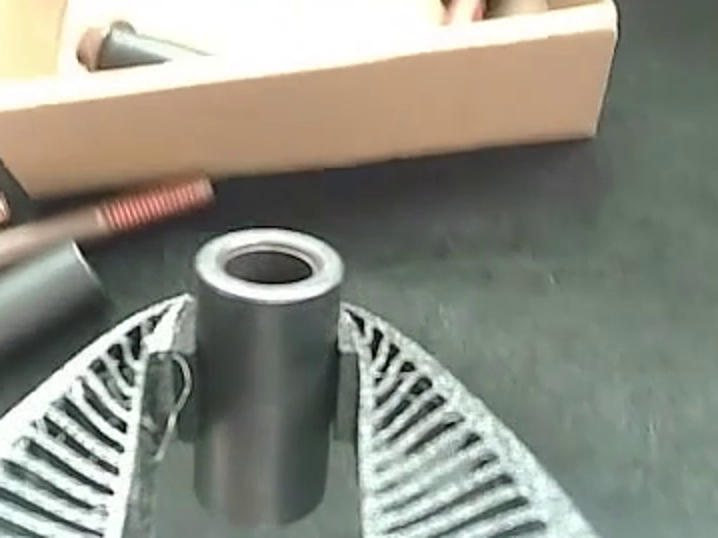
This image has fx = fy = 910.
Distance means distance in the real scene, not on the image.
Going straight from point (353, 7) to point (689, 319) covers 0.13 m.
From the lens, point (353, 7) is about 0.28 m away.
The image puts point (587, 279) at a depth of 0.23 m.
